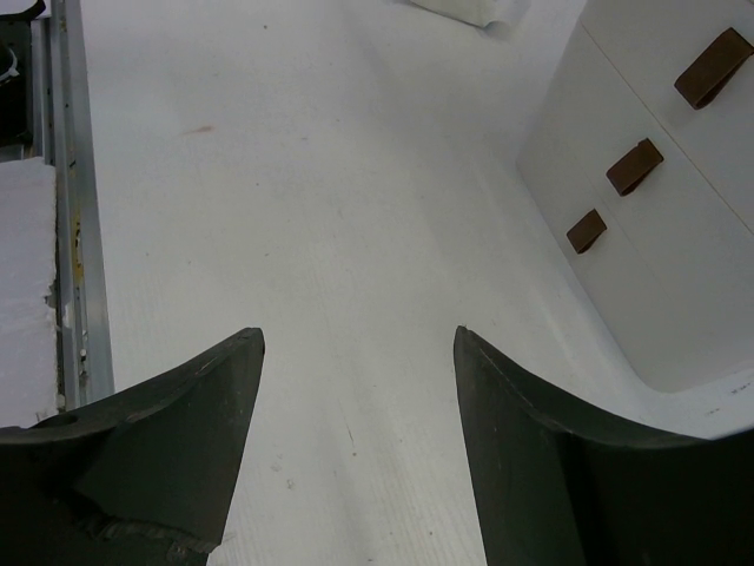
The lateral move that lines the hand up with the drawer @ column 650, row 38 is 17 centimetres right.
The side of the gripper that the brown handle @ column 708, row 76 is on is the right.
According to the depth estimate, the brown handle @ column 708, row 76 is 25 centimetres from the camera.
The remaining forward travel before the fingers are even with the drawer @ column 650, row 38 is 22 centimetres.
